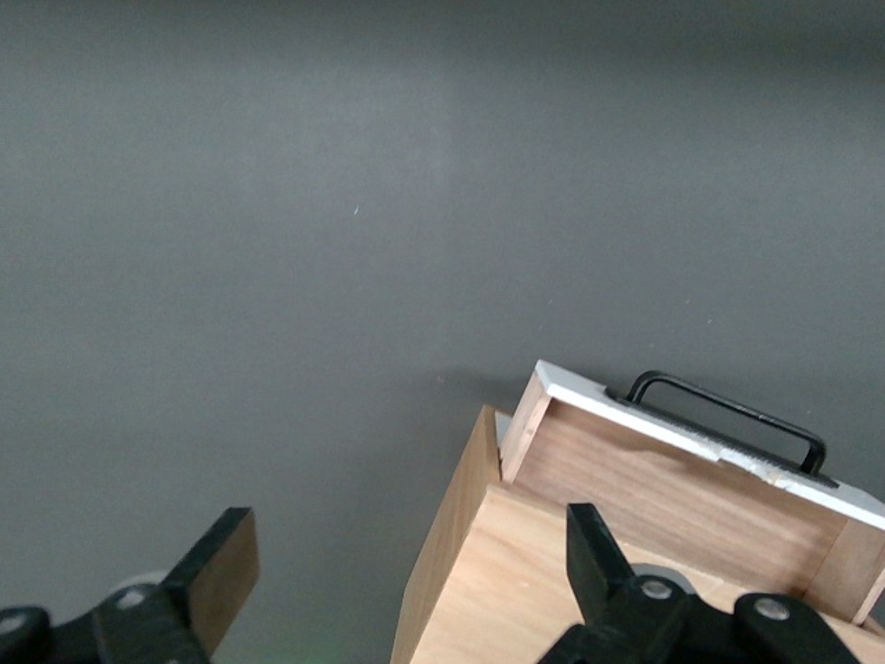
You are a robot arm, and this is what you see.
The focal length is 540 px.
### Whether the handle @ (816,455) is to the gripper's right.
yep

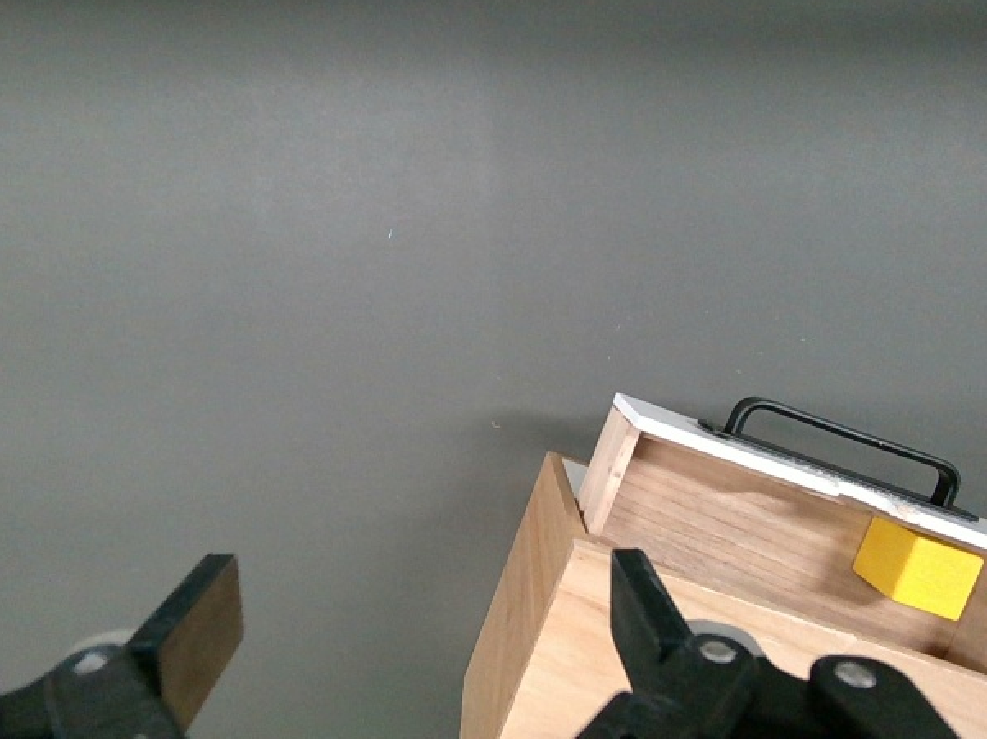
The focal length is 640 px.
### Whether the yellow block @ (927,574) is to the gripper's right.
yep

